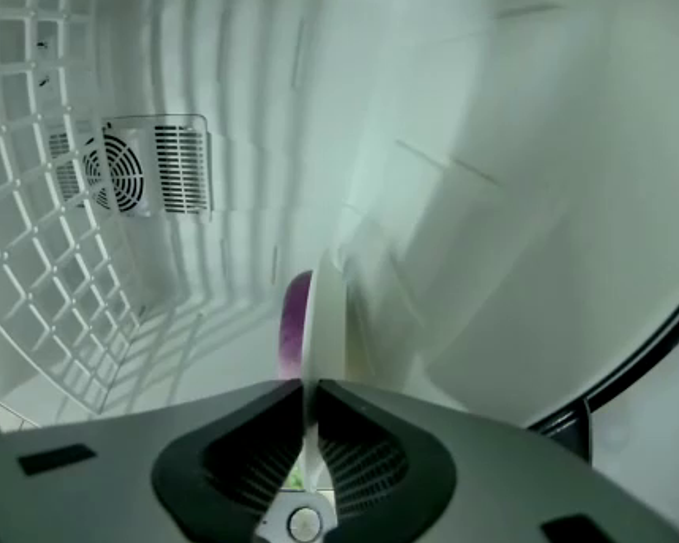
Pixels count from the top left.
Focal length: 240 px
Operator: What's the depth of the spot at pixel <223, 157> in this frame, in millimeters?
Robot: It's 190 millimeters away.
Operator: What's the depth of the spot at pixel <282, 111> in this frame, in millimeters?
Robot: It's 173 millimeters away.
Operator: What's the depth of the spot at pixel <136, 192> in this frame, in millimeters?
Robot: It's 183 millimeters away.
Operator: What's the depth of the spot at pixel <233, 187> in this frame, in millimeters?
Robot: It's 211 millimeters away.
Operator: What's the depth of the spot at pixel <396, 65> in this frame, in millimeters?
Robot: It's 149 millimeters away.
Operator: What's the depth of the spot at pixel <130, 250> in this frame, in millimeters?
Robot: It's 215 millimeters away.
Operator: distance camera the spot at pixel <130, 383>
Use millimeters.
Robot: That's 188 millimeters.
